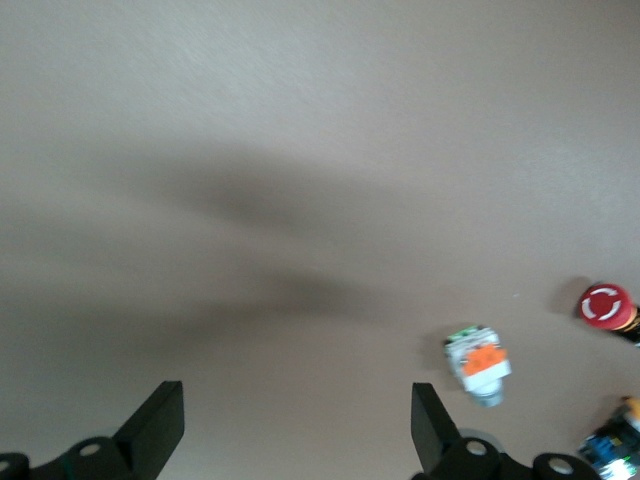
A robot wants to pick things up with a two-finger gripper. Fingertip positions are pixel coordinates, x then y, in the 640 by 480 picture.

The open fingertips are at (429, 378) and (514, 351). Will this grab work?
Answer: Yes

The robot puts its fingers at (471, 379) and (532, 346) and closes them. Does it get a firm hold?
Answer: No

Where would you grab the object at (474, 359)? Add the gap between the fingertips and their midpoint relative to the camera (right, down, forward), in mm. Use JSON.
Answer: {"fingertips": [[461, 400], [488, 319]], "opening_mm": 79, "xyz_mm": [126, 98, 322]}

